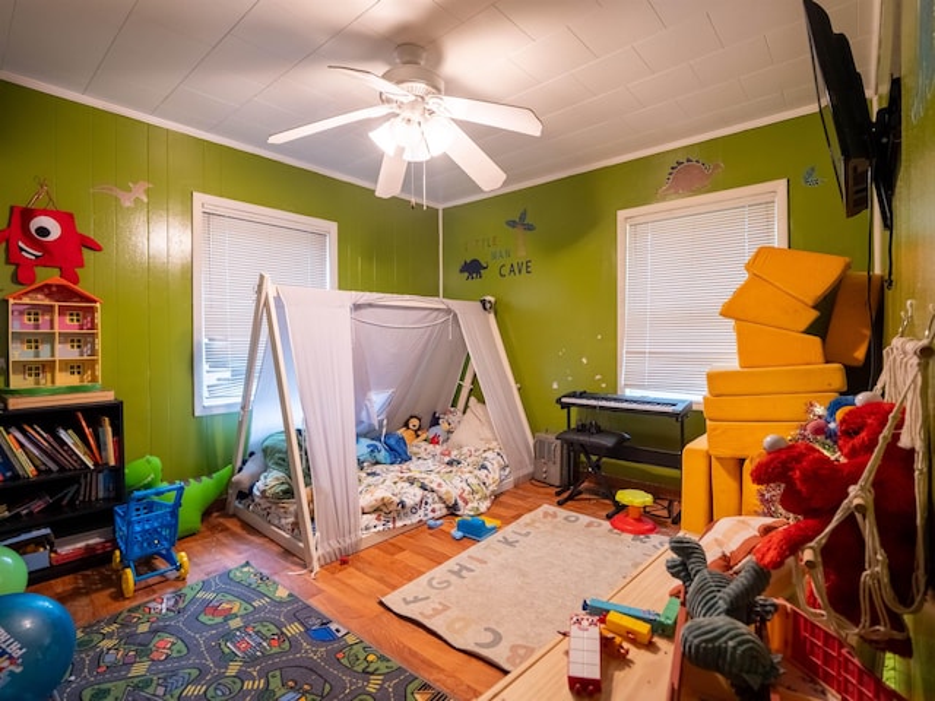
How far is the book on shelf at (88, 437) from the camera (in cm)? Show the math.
Endpoints: (79, 411), (101, 463)
Physical size: about 30.7 cm
Apparent size = sqrt((101 - 79)^2 + (463 - 411)^2) = 56 px
Focal length: about 460 px
Distance from the camera = focal length * physical size / apparent size = 460 * 30.7 / 56 = 252.2 cm
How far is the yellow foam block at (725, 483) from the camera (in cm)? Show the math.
Endpoints: (727, 457), (724, 516)
Physical size: about 26.6 cm
Apparent size = sqrt((727 - 724)^2 + (516 - 457)^2) = 59 px
Distance from the camera = focal length * physical size / apparent size = 460 * 26.6 / 59 = 207.4 cm
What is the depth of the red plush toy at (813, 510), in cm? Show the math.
Endpoints: (882, 401), (893, 653)
Physical size: about 30.3 cm
Apparent size = sqrt((893 - 882)^2 + (653 - 401)^2) = 252 px
Distance from the camera = focal length * physical size / apparent size = 460 * 30.3 / 252 = 55.3 cm
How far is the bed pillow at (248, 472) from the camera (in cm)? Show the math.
Endpoints: (264, 456), (234, 491)
Physical size: about 31.0 cm
Apparent size = sqrt((264 - 234)^2 + (491 - 456)^2) = 46 px
Distance from the camera = focal length * physical size / apparent size = 460 * 31.0 / 46 = 310.0 cm
